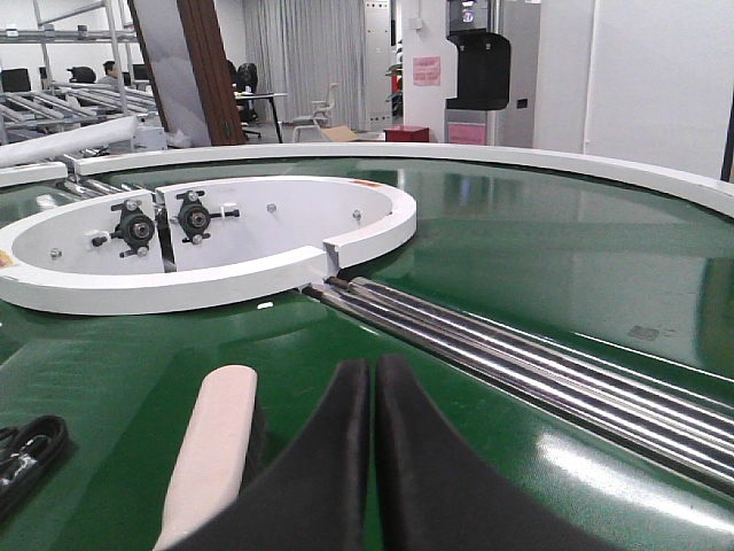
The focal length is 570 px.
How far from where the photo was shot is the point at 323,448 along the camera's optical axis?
81mm

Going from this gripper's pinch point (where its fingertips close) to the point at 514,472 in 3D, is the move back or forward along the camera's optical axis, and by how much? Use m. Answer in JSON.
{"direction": "forward", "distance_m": 0.250}

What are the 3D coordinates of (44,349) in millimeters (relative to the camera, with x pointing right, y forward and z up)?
(-314, 556, -89)

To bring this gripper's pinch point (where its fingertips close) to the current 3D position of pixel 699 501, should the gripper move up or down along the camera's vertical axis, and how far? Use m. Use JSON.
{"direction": "down", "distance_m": 0.116}

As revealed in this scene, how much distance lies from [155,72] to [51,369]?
1991mm

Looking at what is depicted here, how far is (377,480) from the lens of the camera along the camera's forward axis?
110 millimetres

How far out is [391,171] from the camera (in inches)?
56.01

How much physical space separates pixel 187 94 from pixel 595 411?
6.499ft

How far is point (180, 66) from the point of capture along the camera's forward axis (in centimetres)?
203.5

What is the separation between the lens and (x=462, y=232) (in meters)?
0.894

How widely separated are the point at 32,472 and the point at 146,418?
0.283 feet

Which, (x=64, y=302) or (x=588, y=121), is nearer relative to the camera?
(x=64, y=302)

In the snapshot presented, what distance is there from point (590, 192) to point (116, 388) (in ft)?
3.087

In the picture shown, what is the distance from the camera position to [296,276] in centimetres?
66.7

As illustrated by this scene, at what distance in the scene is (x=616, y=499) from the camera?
0.346 metres

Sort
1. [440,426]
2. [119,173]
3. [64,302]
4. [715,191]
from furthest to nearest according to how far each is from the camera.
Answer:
[119,173] > [715,191] > [64,302] > [440,426]

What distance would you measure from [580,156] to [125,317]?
1072 millimetres

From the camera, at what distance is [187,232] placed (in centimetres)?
111.9

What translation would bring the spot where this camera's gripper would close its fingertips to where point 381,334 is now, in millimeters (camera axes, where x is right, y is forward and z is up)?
(14, 445, -47)

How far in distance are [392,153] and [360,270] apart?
3.063 feet

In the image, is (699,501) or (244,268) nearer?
(699,501)

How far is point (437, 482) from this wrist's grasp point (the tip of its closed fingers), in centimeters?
4.8

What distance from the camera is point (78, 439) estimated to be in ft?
1.393

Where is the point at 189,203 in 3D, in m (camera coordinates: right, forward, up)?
(-0.346, 1.107, 0.105)

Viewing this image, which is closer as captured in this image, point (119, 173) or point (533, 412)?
point (533, 412)

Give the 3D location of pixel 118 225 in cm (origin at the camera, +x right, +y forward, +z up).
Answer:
(-44.5, 102.0, 5.8)

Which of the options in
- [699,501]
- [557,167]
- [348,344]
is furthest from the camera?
[557,167]
